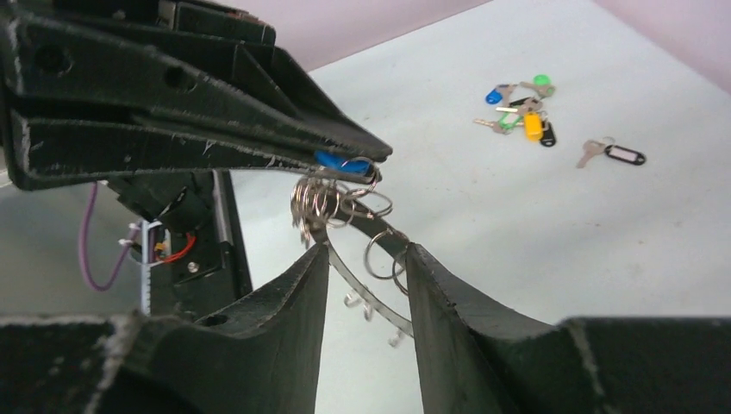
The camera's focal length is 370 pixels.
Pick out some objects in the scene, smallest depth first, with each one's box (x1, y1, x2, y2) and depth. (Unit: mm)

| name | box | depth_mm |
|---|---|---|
| black key tag | [604, 145, 647, 166] | 489 |
| silver key | [577, 140, 607, 168] | 502 |
| black key tag | [540, 120, 557, 147] | 520 |
| yellow key tag | [523, 112, 544, 141] | 531 |
| green key tag | [498, 112, 522, 130] | 547 |
| silver key | [519, 82, 555, 97] | 566 |
| green key tag | [533, 74, 551, 86] | 579 |

